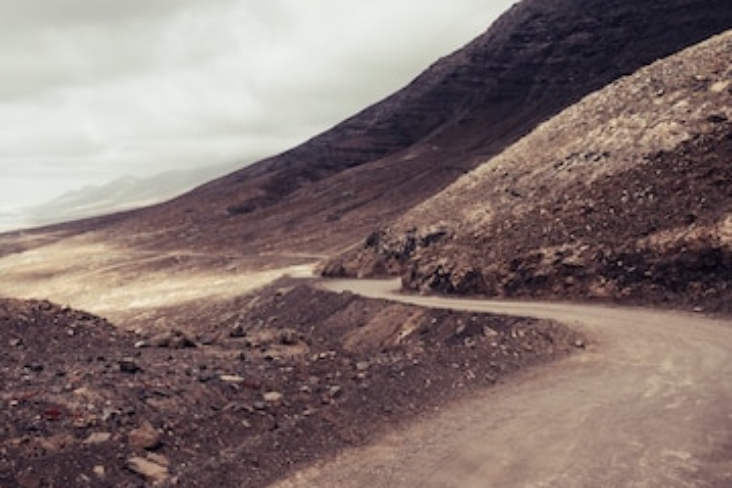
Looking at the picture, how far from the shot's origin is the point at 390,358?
13.1m

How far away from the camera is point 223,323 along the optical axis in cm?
3188

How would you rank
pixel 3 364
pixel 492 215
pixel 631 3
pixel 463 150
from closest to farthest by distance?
pixel 3 364 → pixel 492 215 → pixel 463 150 → pixel 631 3

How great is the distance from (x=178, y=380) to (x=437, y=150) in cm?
6068

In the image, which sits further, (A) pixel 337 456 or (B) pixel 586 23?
(B) pixel 586 23

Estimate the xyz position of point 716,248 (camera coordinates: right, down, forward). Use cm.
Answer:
(1091, 10, 1981)

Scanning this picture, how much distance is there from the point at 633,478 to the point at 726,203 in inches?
643

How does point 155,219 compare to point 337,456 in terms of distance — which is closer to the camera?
point 337,456

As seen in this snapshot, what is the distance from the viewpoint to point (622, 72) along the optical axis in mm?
67725

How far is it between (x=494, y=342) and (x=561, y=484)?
7.15m

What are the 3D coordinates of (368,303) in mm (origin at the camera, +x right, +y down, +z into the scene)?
(7, 2413, 25116)

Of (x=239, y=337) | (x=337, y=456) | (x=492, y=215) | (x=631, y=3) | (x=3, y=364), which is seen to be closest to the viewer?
(x=337, y=456)

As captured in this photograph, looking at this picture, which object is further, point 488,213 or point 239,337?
point 488,213

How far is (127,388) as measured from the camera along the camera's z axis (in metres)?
9.61

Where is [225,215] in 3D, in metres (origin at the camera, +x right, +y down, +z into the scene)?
(-16.70, -3.38, 70.19)

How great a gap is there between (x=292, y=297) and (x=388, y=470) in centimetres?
2273

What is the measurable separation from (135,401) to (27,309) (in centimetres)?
821

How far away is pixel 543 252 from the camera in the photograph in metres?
24.2

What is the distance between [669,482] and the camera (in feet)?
25.2

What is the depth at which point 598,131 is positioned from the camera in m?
31.9

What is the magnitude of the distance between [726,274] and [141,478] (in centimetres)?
1828

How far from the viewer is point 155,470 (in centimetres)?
763

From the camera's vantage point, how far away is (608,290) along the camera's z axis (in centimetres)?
2123
